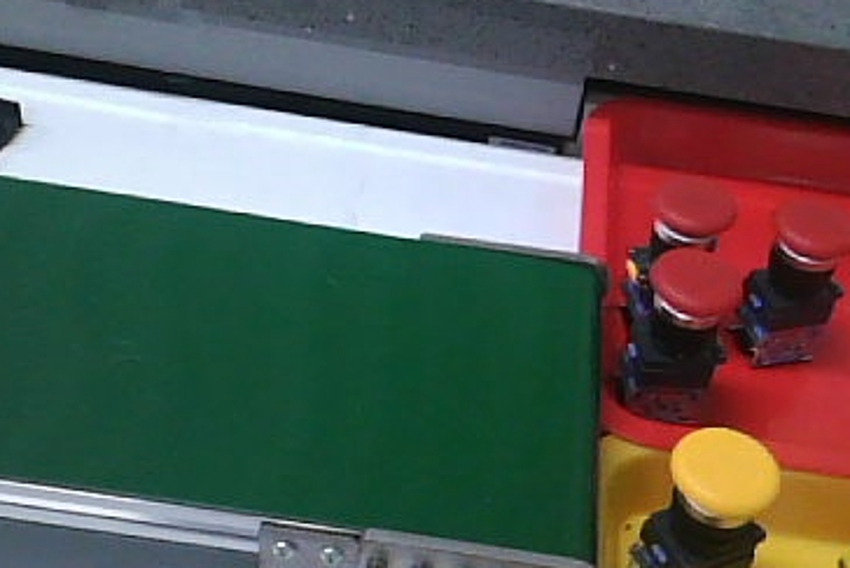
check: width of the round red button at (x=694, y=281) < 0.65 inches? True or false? False
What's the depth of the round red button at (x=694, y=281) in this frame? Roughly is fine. 18 inches
